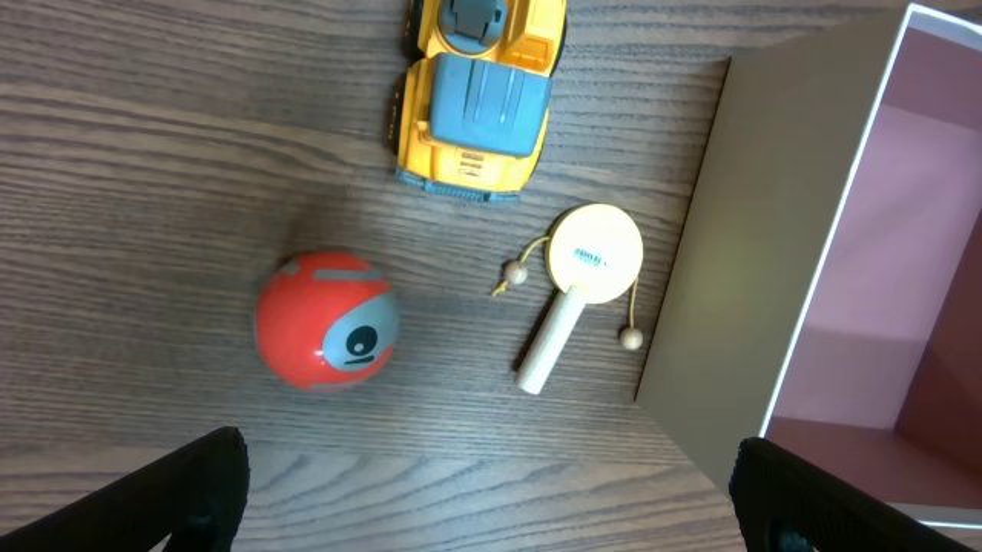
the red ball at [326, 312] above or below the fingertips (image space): above
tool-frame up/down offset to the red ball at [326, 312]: 2.1 cm down
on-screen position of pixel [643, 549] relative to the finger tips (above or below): below
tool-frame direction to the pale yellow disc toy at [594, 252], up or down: down
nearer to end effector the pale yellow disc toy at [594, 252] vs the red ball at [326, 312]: red ball
